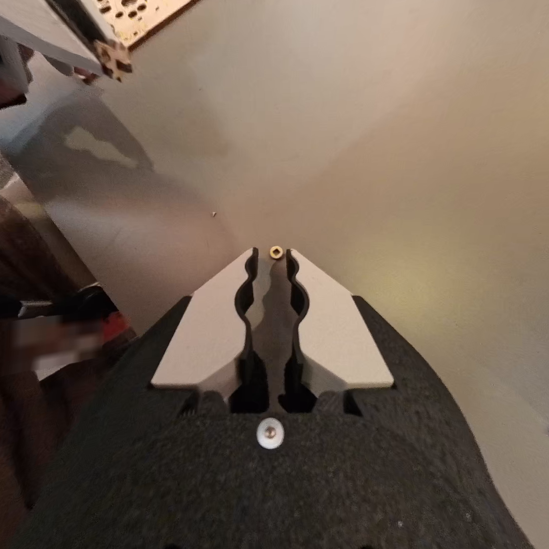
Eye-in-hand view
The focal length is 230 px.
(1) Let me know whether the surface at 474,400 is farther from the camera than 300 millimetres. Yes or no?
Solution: No
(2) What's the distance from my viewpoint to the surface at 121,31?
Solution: 20.4 centimetres
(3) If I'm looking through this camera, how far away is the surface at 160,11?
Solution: 20.3 centimetres
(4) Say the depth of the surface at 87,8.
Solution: 10.3 centimetres
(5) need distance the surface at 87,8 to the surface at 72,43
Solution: 2.0 centimetres
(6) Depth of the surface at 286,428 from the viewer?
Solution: 5.1 centimetres
